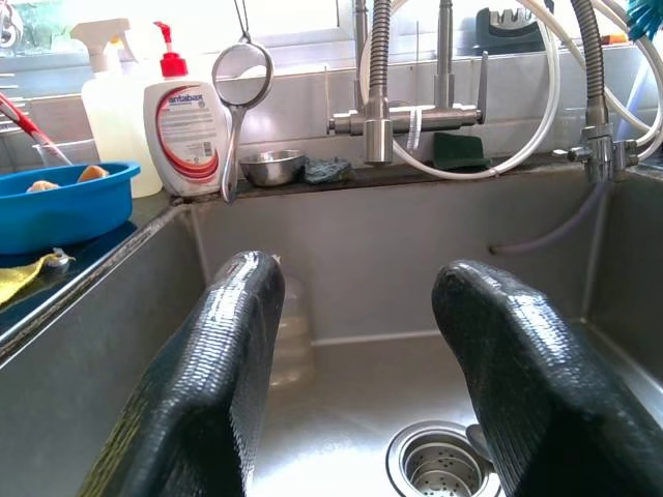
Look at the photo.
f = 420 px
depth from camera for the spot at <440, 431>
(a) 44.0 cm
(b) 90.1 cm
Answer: a
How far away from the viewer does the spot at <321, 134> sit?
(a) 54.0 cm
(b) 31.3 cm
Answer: a
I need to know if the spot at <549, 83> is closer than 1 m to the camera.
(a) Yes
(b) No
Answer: a
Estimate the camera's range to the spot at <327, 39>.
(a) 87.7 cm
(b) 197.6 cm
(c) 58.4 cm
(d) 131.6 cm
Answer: c
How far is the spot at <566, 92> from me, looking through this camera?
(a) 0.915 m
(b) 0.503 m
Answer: b
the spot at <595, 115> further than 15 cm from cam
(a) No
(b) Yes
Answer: b
